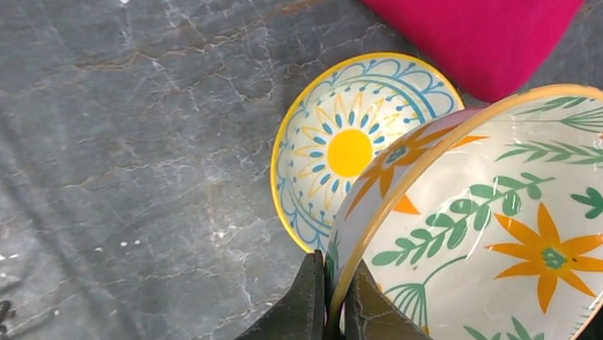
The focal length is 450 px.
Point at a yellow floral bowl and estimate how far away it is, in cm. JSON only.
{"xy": [374, 96], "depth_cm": 23.0}
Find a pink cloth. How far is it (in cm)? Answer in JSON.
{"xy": [488, 15], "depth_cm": 26.6}
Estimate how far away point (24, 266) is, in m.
0.247
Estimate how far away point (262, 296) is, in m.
0.310
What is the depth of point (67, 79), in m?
0.228
